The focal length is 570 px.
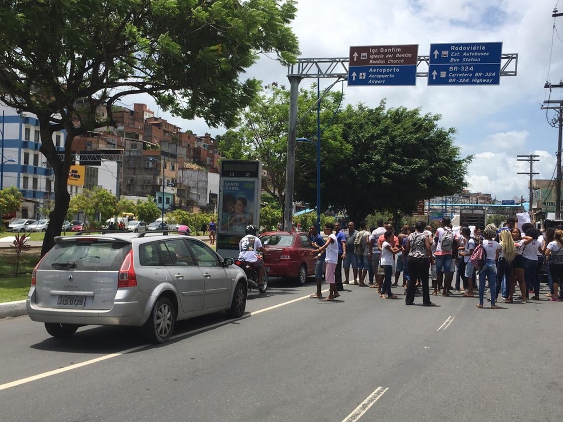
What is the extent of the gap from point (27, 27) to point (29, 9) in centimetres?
57

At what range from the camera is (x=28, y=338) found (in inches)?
327

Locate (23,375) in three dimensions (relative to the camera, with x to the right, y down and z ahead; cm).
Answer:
(-283, 180, 626)

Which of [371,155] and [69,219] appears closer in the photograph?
[371,155]

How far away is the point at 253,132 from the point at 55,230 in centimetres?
1456

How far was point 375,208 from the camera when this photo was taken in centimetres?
3769

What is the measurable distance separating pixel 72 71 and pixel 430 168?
22279 mm

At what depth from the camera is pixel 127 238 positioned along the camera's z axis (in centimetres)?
775

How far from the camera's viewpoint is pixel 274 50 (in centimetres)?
1680

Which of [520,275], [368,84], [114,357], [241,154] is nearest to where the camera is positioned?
[114,357]

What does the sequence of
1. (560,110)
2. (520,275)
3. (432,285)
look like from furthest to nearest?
(560,110) > (432,285) > (520,275)

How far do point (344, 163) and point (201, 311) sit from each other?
83.1 ft

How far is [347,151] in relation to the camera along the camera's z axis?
32219mm

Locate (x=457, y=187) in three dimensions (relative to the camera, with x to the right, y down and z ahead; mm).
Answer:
(10890, -1470, 35344)

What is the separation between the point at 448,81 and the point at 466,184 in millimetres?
18595

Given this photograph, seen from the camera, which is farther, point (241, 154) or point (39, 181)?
point (39, 181)

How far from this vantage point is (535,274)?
47.2 ft

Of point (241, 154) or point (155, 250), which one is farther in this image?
point (241, 154)

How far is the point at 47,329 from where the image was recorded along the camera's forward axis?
27.0 feet

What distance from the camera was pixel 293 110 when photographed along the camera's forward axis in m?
22.3

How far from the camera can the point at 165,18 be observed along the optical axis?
14.7 metres

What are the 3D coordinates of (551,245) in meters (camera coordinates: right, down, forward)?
(6.57, 0.83, 13.87)

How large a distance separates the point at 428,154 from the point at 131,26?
75.4 feet
